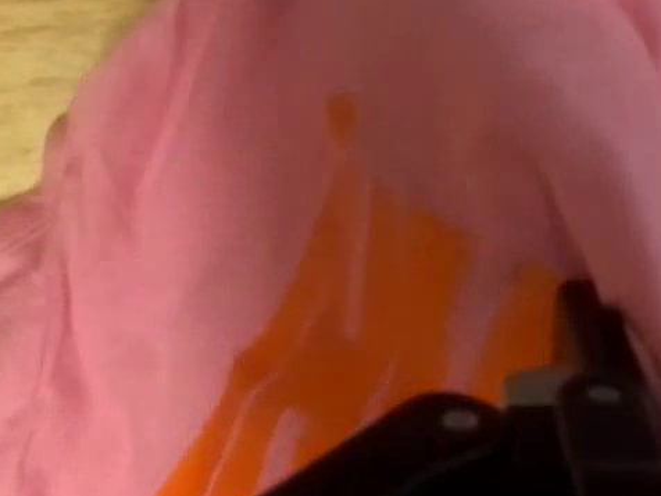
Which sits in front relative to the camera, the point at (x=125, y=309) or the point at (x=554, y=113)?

That would be the point at (x=554, y=113).

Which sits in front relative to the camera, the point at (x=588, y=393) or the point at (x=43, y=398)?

That would be the point at (x=588, y=393).

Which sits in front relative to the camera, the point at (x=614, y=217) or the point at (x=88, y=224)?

That would be the point at (x=614, y=217).

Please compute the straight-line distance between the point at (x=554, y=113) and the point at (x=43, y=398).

18.7 centimeters

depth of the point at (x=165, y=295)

27.9 centimeters from the camera.

